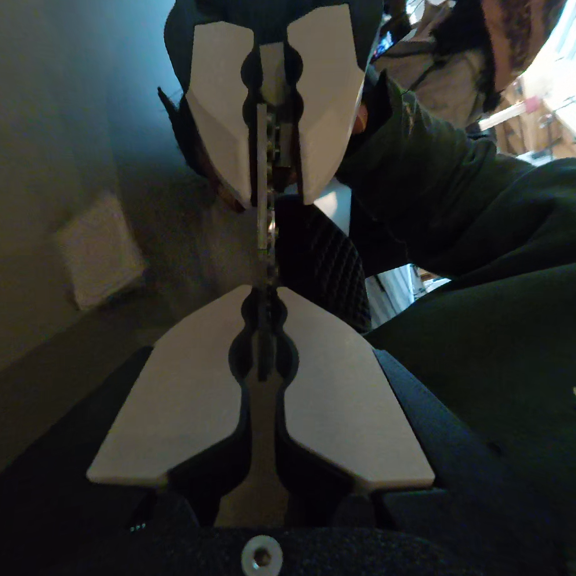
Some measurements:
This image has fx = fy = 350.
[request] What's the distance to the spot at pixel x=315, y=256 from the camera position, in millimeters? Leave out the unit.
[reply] 315
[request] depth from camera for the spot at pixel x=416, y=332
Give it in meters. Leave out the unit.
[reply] 0.282
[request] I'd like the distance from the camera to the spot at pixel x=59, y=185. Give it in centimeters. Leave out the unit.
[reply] 14.3
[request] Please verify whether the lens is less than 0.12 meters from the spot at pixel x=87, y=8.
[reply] No
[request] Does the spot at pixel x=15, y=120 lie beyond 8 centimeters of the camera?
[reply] Yes
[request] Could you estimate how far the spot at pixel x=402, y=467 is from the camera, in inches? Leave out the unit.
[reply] 2.5
